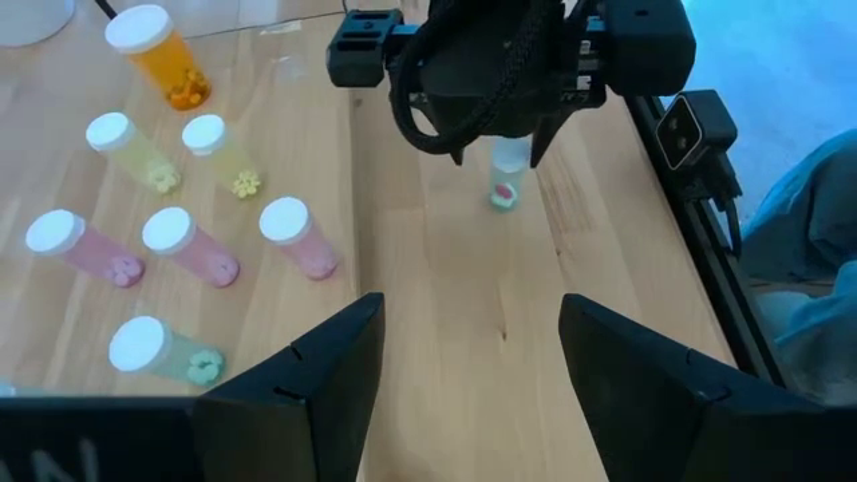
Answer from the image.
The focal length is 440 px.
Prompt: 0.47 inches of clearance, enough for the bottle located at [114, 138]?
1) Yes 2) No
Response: 2) No

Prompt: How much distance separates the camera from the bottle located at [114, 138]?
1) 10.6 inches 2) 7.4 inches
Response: 1) 10.6 inches

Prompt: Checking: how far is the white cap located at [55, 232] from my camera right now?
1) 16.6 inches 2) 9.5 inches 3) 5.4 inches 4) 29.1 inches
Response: 2) 9.5 inches

